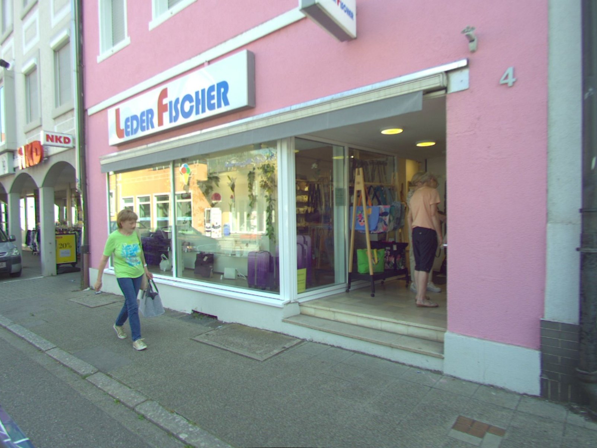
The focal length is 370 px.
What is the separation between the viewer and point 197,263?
277 inches

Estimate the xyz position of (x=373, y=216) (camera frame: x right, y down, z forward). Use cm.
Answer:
(104, -10, 523)

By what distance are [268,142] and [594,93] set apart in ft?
11.9

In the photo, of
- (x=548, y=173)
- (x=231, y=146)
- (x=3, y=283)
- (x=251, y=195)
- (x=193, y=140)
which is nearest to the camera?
(x=548, y=173)

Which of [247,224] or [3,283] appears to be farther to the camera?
[3,283]

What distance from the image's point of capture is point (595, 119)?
2734mm

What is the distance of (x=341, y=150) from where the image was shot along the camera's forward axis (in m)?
6.34

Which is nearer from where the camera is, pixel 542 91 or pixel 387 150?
pixel 542 91

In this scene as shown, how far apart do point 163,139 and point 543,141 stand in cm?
537

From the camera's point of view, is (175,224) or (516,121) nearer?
(516,121)

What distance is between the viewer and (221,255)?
684 centimetres

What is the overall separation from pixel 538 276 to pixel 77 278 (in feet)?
34.7

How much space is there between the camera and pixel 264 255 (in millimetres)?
5795

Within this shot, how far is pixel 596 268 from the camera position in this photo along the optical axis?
2674 mm

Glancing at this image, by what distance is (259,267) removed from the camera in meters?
5.43

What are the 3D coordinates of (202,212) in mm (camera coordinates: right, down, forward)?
(-1848, -202, 7104)

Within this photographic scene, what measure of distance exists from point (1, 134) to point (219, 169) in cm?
989

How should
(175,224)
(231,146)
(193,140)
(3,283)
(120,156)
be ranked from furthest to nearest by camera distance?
1. (3,283)
2. (175,224)
3. (120,156)
4. (193,140)
5. (231,146)

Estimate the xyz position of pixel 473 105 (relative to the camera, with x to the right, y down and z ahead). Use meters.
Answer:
(1.50, -0.98, 3.24)

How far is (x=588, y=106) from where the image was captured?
9.17 ft

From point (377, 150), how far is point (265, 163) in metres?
1.83

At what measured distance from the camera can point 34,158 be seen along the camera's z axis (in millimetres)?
9875

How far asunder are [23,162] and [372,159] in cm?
991
